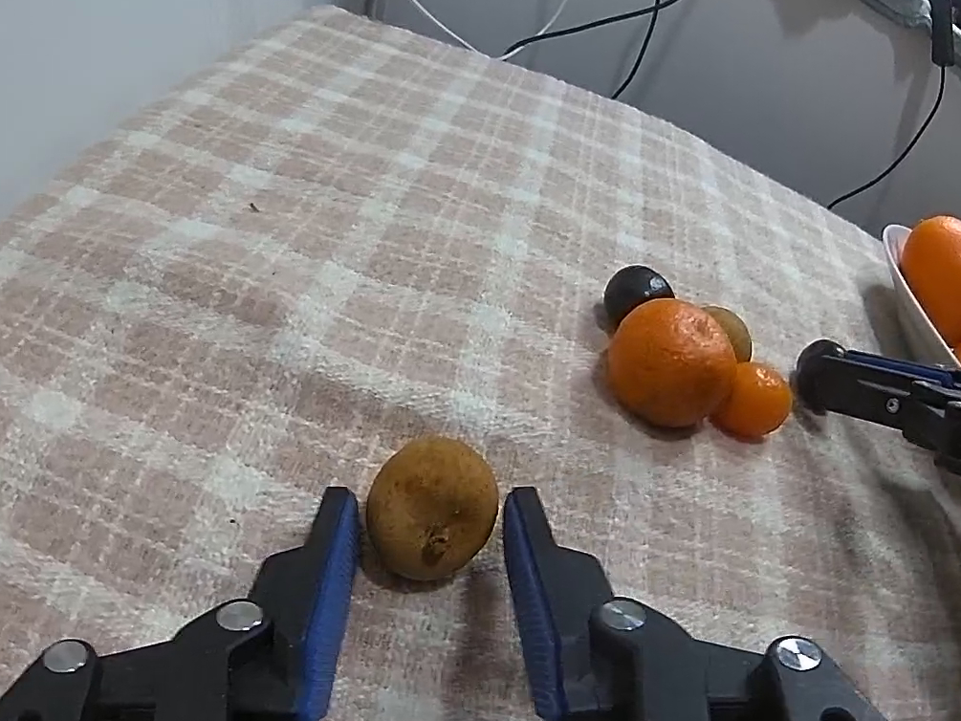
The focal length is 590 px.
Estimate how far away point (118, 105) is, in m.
0.205
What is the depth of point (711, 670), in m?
0.068
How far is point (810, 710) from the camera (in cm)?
5.2
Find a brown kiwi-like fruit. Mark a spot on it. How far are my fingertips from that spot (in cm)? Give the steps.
Where the fingertips would meet: at (430, 506), depth ≈ 13.1 cm
Brown kiwi-like fruit: at (434, 496), depth ≈ 11.2 cm
Ahead = object depth − fingertip depth = 11.2 − 13.1 = -1.9 cm
Right of the fingertips ≈ 0.1 cm
Down from the fingertips ≈ -0.7 cm
Straight-line distance = √(ahead² + right² + down²) = √((-1.9)² + 0.1² + (-0.7)²) = 2.0 cm
